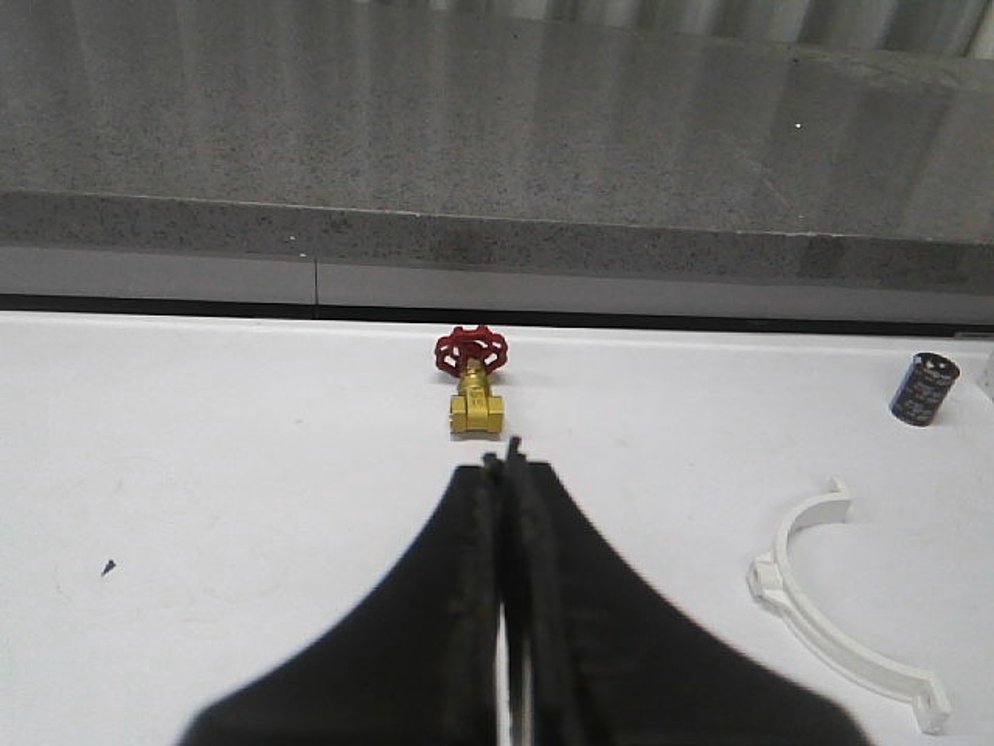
[request] Report the depth value at the red-handled brass valve located at (471, 353). I need it in m. No need to be exact.
[reply] 0.53
[request] What is the length of the black cylinder at its widest or tallest, whichever is longer? I need it in m. No need to be exact.
[reply] 0.05
[request] The black cylinder is how far from the camera? I need it in m. No need to be exact.
[reply] 0.53
